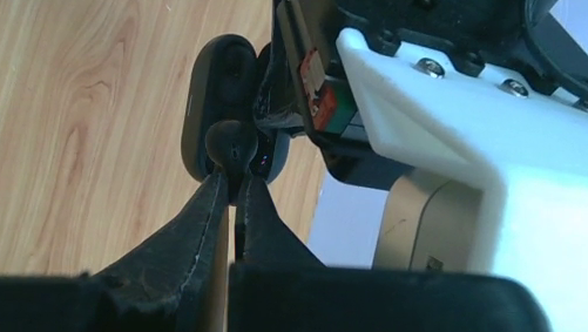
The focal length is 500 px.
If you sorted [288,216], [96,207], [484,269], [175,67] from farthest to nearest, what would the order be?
[288,216] > [175,67] > [96,207] > [484,269]

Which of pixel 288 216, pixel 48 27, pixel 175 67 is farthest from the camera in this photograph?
pixel 288 216

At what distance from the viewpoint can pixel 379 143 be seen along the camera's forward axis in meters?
0.083

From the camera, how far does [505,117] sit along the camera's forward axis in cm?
8.3

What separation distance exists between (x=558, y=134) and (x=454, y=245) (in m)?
0.028

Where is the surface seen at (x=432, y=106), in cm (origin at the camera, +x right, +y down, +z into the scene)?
(2.1, -0.9, 7.9)

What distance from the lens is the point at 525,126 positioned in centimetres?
8.1

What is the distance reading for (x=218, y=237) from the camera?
0.324ft

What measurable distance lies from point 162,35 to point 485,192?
1.398ft

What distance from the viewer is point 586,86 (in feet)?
0.361

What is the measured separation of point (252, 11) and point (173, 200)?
0.215 m

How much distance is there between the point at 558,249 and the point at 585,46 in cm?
53.5

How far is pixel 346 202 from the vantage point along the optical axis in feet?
2.094

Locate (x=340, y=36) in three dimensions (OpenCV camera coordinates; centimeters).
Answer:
(0.9, -2.5, 9.6)

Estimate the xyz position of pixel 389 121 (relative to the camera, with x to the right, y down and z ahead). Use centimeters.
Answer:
(1.5, -0.7, 8.3)

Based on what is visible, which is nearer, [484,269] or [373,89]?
[484,269]

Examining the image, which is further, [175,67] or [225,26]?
[225,26]

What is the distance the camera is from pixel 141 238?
1.535 feet

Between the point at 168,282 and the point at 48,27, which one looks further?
the point at 48,27

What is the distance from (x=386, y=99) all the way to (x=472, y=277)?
0.169ft

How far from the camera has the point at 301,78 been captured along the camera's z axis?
10.9 cm

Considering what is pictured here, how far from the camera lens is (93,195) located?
0.421 meters
